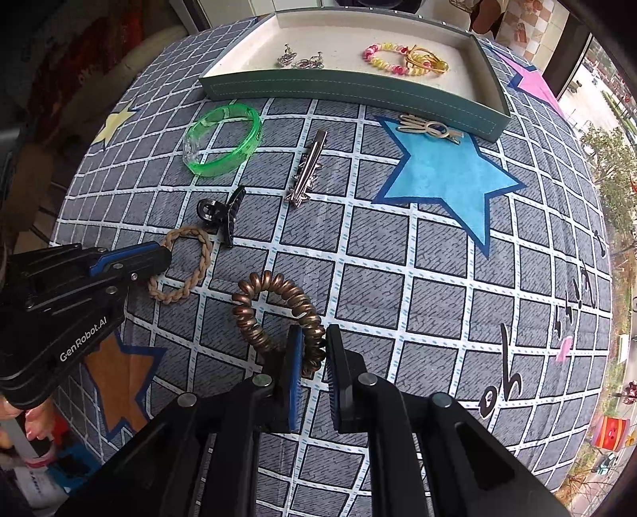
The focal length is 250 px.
Question: Quick one: the spot at pixel 226,255 or the spot at pixel 362,424, which is farther out from the camera?
Answer: the spot at pixel 226,255

Question: The spot at pixel 162,249: less than 0.07 m from camera?
Answer: no

Question: Which one's nearer, the spot at pixel 231,424 or the spot at pixel 243,345?
Answer: the spot at pixel 231,424

Question: Checking: how far is the spot at pixel 492,220 from my camera right now (m)? Round it.
Answer: about 0.14 m

